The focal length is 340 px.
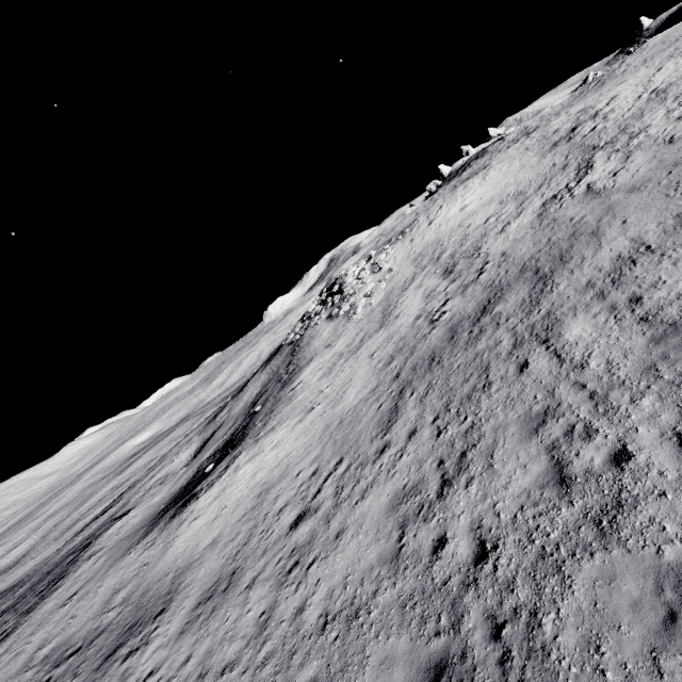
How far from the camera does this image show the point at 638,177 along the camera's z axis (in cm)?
1453

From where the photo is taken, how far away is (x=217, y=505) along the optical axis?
1653cm

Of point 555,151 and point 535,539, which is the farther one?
point 555,151

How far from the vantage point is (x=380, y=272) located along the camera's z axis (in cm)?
2933

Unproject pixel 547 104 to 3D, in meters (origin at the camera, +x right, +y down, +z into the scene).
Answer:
(47.66, -54.55, 78.81)

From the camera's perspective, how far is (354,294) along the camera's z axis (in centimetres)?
2898

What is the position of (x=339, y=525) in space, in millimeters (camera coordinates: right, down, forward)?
(-48, 5608, 10344)

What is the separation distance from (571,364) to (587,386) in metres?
1.02

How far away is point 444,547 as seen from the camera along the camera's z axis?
7.58m

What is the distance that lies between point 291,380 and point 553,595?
21.4m

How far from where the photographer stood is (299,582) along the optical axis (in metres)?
9.50

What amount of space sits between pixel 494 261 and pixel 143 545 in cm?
2382

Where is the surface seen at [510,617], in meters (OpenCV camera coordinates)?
(2.87, 4.67, 5.75)

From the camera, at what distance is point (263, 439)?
64.3ft

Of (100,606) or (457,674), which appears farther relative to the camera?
(100,606)

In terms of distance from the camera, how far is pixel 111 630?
529 inches

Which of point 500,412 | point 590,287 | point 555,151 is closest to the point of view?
point 500,412

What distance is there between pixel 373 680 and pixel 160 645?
28.4ft

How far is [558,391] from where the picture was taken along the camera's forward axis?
29.4ft

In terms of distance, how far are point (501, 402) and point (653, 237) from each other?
25.1 ft

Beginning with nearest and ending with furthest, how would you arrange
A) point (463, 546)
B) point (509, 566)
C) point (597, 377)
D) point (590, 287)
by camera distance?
1. point (509, 566)
2. point (463, 546)
3. point (597, 377)
4. point (590, 287)

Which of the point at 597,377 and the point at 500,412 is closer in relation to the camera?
the point at 597,377

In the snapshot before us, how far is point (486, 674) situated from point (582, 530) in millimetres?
2871
